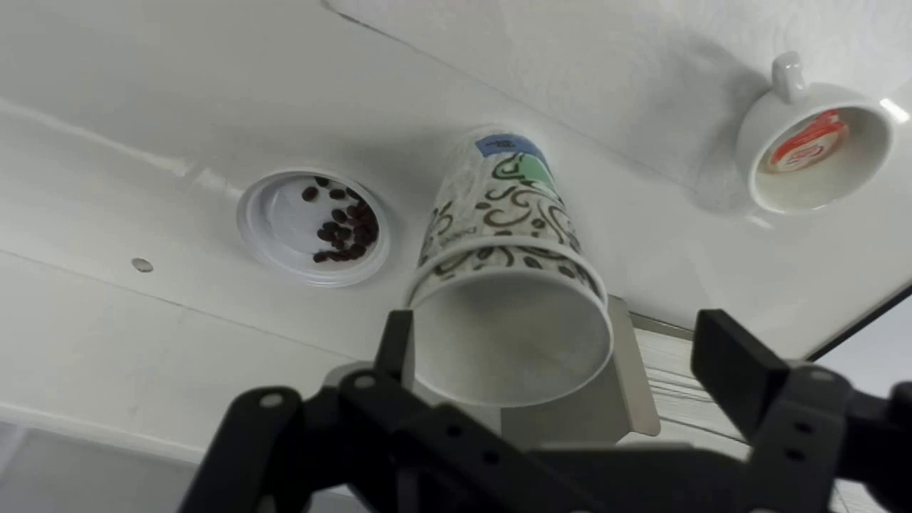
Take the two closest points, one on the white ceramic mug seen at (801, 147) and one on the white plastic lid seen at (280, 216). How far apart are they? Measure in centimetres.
Approximately 19 centimetres
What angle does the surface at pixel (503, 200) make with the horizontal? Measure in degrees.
Approximately 82°
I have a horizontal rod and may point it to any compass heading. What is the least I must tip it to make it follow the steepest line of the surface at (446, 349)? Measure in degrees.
Approximately 55°
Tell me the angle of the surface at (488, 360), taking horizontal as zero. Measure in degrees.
Approximately 51°
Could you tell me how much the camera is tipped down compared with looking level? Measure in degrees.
Approximately 47°
